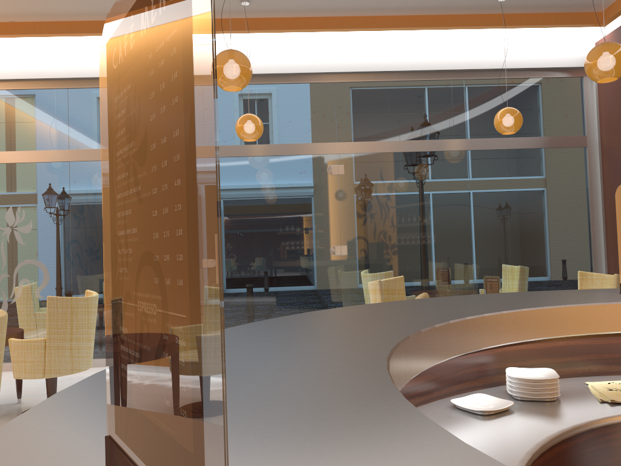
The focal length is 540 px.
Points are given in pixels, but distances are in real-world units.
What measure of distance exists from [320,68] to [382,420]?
21.0 feet

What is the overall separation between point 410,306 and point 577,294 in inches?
27.7

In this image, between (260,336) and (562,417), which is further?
(562,417)

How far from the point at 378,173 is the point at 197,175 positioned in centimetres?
651

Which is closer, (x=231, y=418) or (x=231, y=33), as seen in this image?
(x=231, y=418)

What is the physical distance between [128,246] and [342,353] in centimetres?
69

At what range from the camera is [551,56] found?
22.2 feet

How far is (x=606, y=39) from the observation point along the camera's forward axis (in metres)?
6.56

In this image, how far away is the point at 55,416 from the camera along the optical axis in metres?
0.69

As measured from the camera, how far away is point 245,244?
6602 mm

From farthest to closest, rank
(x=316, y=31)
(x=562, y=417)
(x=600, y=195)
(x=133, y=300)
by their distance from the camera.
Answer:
(x=600, y=195), (x=316, y=31), (x=562, y=417), (x=133, y=300)

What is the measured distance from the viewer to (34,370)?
14.2 ft

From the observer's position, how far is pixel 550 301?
1.82 meters

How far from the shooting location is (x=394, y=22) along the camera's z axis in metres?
6.24

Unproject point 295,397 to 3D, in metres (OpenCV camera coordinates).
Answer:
(-0.02, 0.23, 0.74)

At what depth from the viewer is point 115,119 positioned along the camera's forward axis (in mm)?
453

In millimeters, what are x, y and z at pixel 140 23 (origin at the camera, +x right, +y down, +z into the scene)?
(-123, -152, 389)

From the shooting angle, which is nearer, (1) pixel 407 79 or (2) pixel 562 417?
(2) pixel 562 417

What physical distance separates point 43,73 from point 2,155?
1119 mm

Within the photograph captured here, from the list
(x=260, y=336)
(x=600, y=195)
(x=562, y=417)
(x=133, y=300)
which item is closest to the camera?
(x=133, y=300)

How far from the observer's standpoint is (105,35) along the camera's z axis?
18.9 inches

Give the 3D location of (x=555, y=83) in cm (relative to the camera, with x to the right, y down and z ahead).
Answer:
(312, -190, 684)

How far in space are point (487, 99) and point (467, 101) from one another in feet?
0.82
